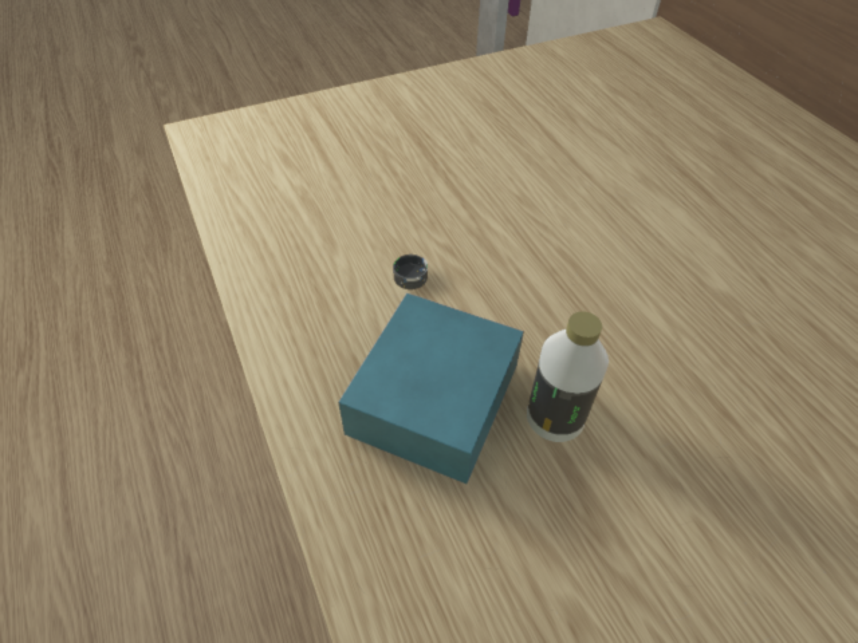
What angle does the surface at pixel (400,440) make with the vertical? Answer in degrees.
0°

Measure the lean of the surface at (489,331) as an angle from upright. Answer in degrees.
90°

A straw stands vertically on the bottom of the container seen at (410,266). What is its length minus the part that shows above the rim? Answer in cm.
1.5 centimetres

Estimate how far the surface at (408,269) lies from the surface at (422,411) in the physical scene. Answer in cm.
25.9 centimetres

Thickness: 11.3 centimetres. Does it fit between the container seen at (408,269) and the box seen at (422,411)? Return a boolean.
false

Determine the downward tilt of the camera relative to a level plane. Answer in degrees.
50°

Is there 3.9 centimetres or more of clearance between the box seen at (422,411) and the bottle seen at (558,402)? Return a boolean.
false

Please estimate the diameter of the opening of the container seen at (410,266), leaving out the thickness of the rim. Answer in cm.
4.2 centimetres

